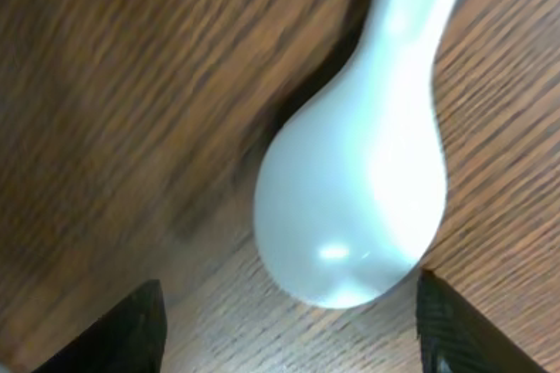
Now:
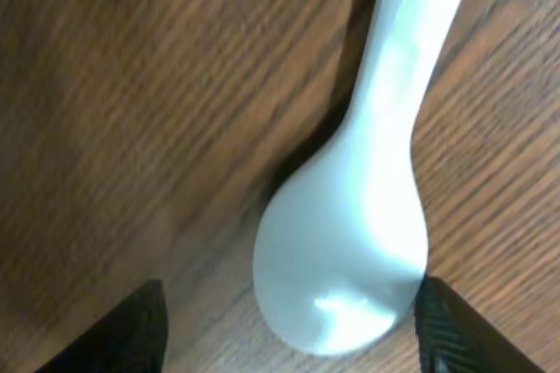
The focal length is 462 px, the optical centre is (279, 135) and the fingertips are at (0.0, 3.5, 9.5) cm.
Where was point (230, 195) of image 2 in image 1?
[230, 134]
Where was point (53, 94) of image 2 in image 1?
[35, 20]
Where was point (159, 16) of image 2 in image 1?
out of view
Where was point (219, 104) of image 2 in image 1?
[218, 30]
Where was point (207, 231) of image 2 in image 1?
[205, 173]
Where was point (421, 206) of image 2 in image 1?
[441, 146]
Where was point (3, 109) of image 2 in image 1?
out of view
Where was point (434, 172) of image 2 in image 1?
[455, 108]
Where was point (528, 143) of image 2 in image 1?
out of view
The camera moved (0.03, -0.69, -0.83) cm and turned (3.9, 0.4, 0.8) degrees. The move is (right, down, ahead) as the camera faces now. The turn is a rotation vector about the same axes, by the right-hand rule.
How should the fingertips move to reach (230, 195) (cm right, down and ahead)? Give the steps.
Same point in image 1: (230, 134)
Lens distortion: small
With the camera's turn undone = (230, 134) rotated by (-3.9, -0.4, -0.8) degrees = (227, 166)
Shift in y = 166 − 195 = -29 px
Pixels from centre = 166 − 135 = 31 px
Depth = (focal length × move down − pixels from centre × move ahead) ÷ shift = (462 × (-0.69) − 31 × (-0.83)) ÷ (-29) = (-318.78 − (-25.73)) ÷ (-29) = -293.05 ÷ (-29) = 10.1 cm
Right of the camera = (x − centre x) × depth ÷ focal length = (230 − 279) × 10.1 ÷ 462 = -1.1 cm
Down from the camera = (y − centre y) × depth ÷ focal length = (195 − 135) × 10.1 ÷ 462 = 1.3 cm
Offset = (right, down, depth) − fingertips = (-1.1, 1.3, 10.1) − (0.0, 3.5, 9.5) = (-1.1, -2.2, 0.6) cm
Between the fingers? maybe
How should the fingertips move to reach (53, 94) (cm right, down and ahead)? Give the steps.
Same point in image 1: (35, 20)
Lens distortion: small
With the camera's turn undone = (35, 20) rotated by (-3.9, -0.4, -0.8) degrees = (33, 56)
Shift in y = 56 − 94 = -38 px
Pixels from centre = 56 − 135 = -79 px
Depth = (focal length × move down − pixels from centre × move ahead) ÷ shift = (462 × (-0.69) − (-79) × (-0.83)) ÷ (-38) = (-318.78 − 65.57) ÷ (-38) = -384.35 ÷ (-38) = 10.1 cm
Right of the camera = (x − centre x) × depth ÷ focal length = (53 − 279) × 10.1 ÷ 462 = -4.9 cm
Down from the camera = (y − centre y) × depth ÷ focal length = (94 − 135) × 10.1 ÷ 462 = -0.9 cm
Offset = (right, down, depth) − fingertips = (-4.9, -0.9, 10.1) − (0.0, 3.5, 9.5) = (-4.9, -4.4, 0.6) cm
Between the fingers? no
